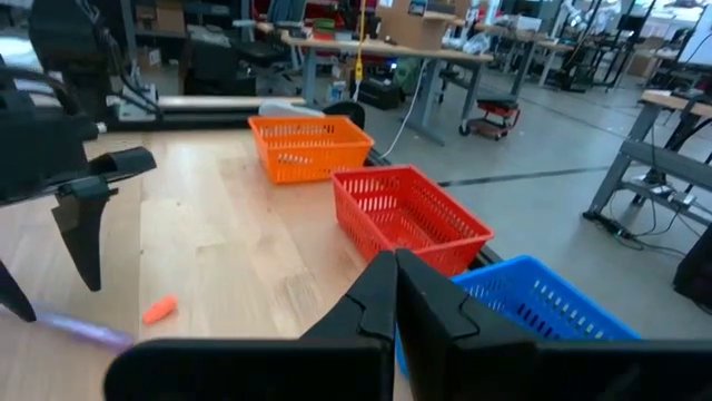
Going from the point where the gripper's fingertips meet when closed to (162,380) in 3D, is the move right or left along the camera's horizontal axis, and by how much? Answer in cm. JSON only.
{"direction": "left", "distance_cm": 3.0}

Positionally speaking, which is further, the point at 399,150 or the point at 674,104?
the point at 399,150

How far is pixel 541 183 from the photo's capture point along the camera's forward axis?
2.774 m

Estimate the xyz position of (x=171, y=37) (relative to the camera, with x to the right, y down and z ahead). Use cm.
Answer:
(-184.7, -163.9, 354.5)

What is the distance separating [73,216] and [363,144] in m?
0.326

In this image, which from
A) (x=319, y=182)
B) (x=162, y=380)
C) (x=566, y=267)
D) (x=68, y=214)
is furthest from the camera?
(x=566, y=267)

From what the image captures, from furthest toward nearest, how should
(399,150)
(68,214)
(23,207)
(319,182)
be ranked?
(399,150)
(319,182)
(23,207)
(68,214)

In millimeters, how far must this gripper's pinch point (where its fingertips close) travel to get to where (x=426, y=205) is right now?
315

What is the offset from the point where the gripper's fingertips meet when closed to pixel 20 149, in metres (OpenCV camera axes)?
(-0.195, -0.047, 0.086)

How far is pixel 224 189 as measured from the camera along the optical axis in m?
0.442

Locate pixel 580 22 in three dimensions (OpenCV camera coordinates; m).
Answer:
(3.121, -2.525, 5.015)

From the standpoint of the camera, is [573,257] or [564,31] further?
[564,31]

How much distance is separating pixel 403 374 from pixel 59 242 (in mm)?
324

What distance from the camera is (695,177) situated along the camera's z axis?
6.295ft

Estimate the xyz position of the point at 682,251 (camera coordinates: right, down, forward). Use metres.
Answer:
(1.960, 0.292, 2.156)

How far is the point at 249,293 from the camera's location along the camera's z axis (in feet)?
1.012

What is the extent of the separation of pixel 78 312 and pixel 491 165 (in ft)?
9.832

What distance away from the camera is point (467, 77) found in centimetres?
366.7

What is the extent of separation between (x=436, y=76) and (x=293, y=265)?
320.1cm

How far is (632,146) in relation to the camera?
2.154 m

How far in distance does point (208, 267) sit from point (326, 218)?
144 mm

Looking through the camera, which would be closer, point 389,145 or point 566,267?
point 566,267

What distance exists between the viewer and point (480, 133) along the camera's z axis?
355.3 centimetres

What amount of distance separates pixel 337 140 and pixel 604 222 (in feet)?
7.875

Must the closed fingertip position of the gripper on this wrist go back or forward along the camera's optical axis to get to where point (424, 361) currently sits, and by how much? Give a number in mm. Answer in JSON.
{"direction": "back", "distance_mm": 35}

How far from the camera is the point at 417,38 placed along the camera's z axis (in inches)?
100.83

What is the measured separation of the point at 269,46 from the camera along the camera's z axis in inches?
126.20
